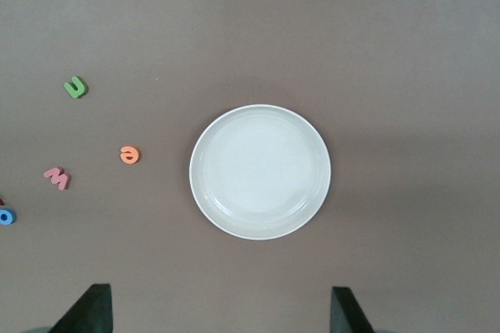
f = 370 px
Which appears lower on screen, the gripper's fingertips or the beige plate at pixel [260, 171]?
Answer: the gripper's fingertips
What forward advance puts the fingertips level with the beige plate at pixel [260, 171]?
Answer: about 38 centimeters
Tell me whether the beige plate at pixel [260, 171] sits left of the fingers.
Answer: no
